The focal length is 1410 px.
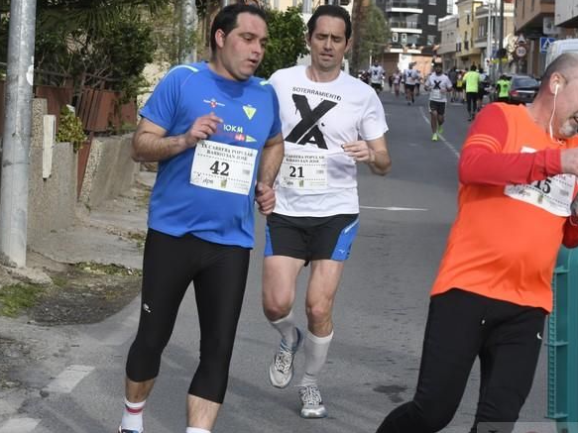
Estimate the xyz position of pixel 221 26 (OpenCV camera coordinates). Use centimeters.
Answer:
(-28, -78, 575)

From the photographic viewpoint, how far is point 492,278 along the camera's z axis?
15.7 feet

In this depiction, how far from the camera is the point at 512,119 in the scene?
15.8 ft

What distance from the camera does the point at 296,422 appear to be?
23.0 ft

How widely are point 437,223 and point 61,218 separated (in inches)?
203

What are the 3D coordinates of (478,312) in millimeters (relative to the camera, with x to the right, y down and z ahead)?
(643, 327, 4768)

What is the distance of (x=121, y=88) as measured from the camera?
19497mm

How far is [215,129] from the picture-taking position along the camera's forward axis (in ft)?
18.0

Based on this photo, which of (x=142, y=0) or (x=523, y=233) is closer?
(x=523, y=233)

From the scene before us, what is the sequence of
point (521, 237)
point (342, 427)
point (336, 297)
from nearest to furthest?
point (521, 237) → point (342, 427) → point (336, 297)

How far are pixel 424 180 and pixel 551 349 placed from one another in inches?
765

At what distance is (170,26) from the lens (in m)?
21.6

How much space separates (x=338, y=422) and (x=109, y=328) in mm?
3115

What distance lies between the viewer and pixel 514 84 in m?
49.3

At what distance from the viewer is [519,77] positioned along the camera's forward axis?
50598mm

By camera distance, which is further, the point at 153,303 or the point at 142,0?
the point at 142,0

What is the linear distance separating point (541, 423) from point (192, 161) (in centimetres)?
250

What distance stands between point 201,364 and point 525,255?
1.57 meters

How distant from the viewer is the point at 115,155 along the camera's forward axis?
713 inches

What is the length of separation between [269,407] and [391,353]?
1.84m

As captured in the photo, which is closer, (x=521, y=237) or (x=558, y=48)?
(x=521, y=237)

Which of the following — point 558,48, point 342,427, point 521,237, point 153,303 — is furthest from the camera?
point 558,48

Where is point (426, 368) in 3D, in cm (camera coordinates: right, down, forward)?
(47, 52, 482)
